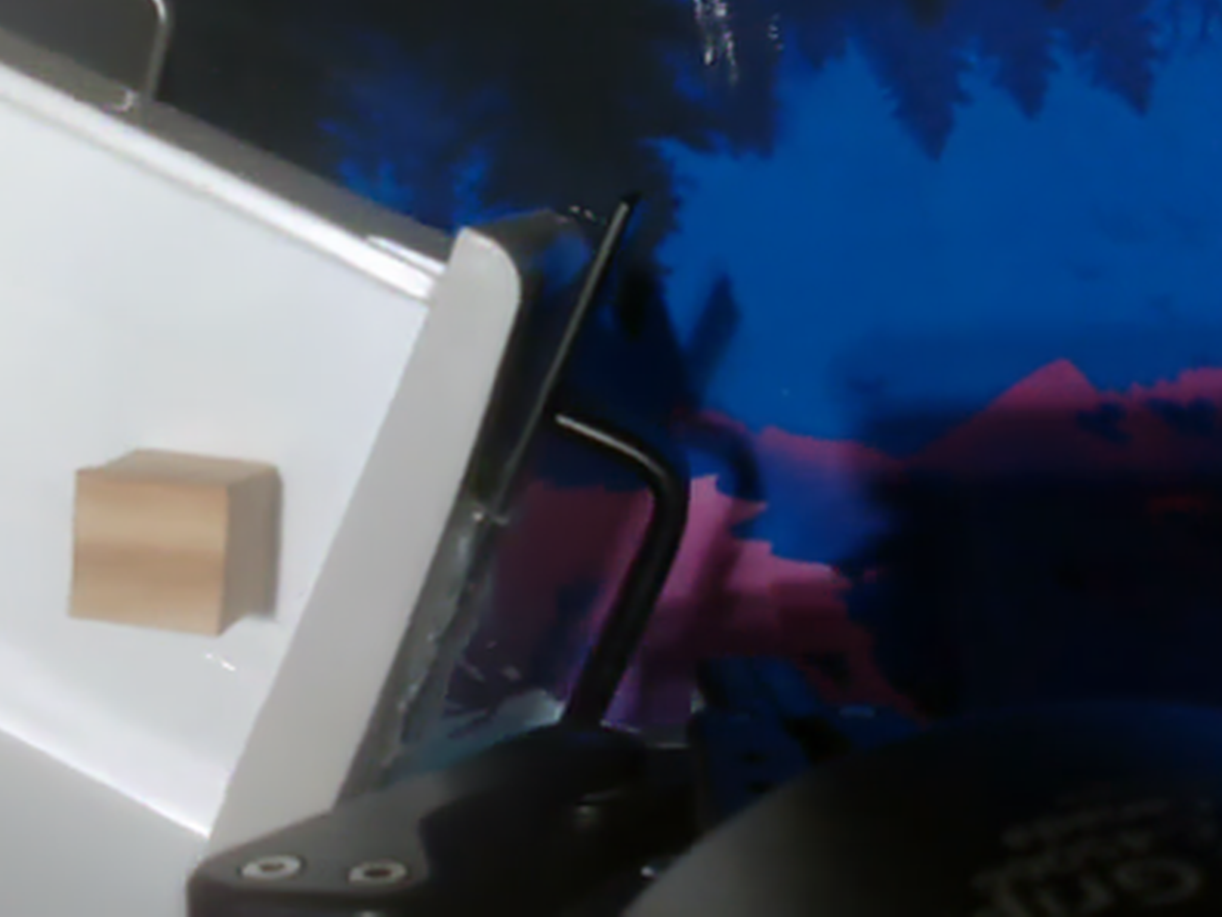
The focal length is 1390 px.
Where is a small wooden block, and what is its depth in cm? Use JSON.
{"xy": [174, 510], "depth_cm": 26.6}
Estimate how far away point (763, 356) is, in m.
0.369
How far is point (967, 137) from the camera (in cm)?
35.2
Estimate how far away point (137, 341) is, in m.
0.290
